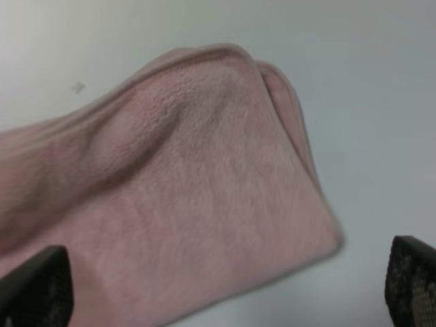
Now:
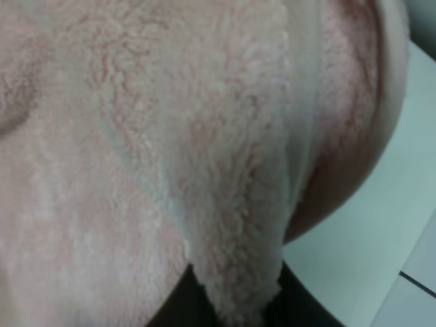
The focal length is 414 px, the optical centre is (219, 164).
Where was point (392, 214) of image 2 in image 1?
out of view
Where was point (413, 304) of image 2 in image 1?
out of view
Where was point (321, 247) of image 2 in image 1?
out of view
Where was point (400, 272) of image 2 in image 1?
out of view
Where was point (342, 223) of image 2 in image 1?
out of view
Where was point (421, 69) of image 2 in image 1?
out of view
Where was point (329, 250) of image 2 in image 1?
out of view
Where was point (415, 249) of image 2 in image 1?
out of view
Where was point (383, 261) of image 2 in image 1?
out of view
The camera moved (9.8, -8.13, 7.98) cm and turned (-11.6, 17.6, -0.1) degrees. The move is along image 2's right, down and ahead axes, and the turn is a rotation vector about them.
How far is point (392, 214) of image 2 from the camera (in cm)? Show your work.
Match in image 1: out of view, so can't triangulate
Depth by eye ≈ 39.4 cm
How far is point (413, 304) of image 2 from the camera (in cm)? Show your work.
Match in image 1: out of view, so can't triangulate
Depth by eye ≈ 39.4 cm
